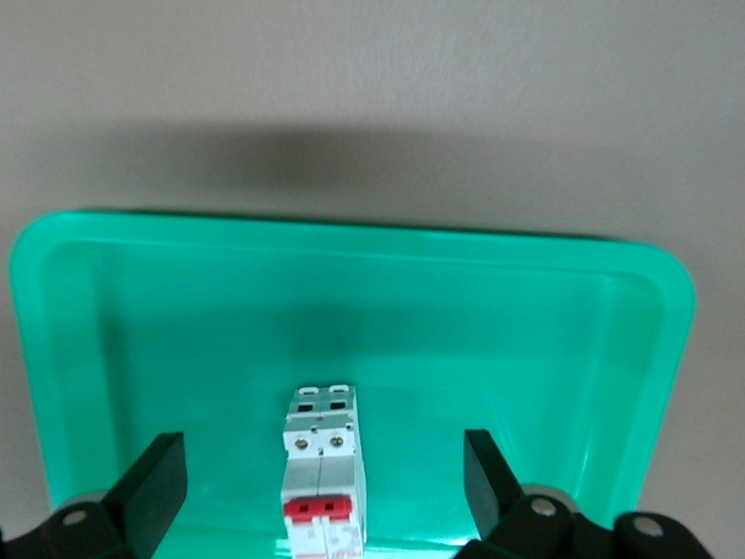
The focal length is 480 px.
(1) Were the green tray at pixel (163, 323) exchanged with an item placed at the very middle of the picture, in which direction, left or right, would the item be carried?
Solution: left
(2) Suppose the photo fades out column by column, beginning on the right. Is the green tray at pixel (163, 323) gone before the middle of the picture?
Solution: no
